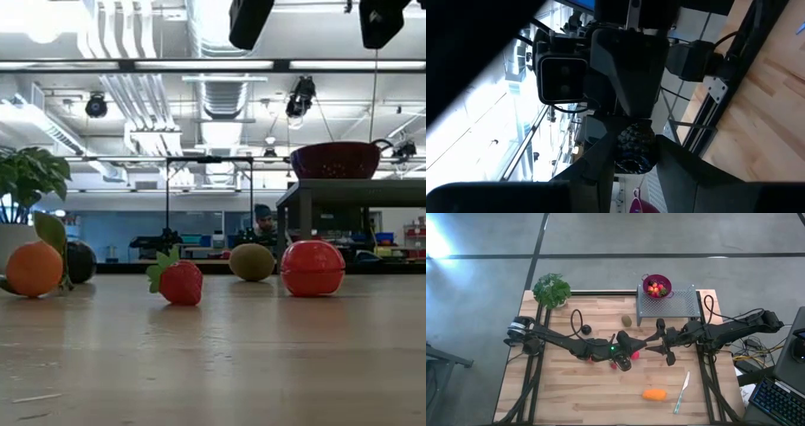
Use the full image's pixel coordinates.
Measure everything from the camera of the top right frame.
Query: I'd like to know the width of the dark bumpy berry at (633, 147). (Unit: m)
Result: 0.019 m
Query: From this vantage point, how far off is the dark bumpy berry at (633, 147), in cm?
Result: 8.9 cm
